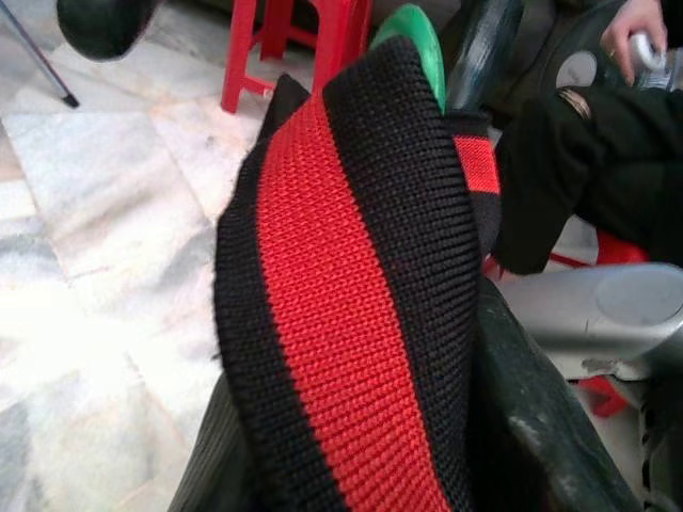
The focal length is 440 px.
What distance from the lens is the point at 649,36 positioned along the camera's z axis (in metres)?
0.66

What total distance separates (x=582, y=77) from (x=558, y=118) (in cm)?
43.4

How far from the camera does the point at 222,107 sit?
122.3 cm

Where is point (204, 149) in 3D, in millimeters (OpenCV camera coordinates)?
(-364, -278, 1122)

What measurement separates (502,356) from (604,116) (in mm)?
682

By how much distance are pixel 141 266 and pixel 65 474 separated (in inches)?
15.59

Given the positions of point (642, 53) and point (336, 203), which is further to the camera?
point (642, 53)

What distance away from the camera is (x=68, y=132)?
1043 mm

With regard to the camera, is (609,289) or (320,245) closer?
(320,245)

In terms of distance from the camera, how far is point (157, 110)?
1.16 m

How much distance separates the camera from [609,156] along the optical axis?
626 millimetres

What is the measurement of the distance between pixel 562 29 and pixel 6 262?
141.8cm

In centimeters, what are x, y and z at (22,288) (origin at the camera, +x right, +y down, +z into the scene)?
(-61.8, 6.3, 82.2)

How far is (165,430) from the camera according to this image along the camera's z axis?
2.466 ft

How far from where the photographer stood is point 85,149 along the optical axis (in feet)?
3.37

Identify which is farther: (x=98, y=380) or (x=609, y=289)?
(x=98, y=380)

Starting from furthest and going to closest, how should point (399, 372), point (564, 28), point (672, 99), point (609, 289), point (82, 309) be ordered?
point (564, 28)
point (82, 309)
point (672, 99)
point (609, 289)
point (399, 372)

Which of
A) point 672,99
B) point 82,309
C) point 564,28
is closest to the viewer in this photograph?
point 672,99

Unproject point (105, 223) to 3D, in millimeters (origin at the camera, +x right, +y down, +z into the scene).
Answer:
(-522, -71, 936)

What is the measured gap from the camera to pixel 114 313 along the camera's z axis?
0.84 meters

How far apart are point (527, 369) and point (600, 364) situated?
12.32 inches

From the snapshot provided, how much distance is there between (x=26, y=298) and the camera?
815 mm

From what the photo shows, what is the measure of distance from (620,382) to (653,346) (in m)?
0.06
